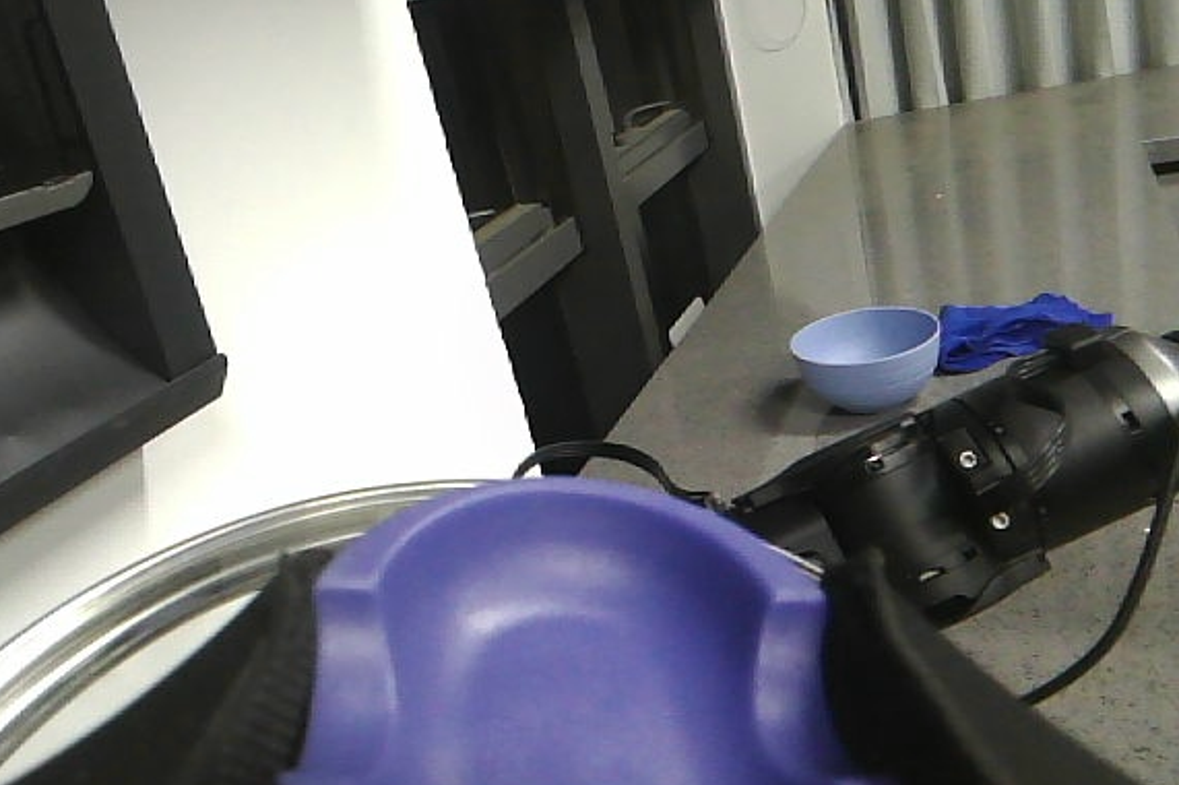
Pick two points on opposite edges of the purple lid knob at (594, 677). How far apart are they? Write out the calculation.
True span ~ 4.7 cm
Edges: (316, 677), (820, 677)
Span in pixels = 820 - 316 = 504 px
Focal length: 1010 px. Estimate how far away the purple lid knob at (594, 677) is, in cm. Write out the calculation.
Distance = focal length * true span / span in pixels = 1010 * 4.7 / 504 = 9.4 cm
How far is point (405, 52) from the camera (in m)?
0.817
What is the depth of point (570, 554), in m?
0.110
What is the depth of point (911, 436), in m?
0.328
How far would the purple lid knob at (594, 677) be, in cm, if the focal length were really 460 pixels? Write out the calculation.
Distance = focal length * true span / span in pixels = 460 * 4.7 / 504 = 4.3 cm
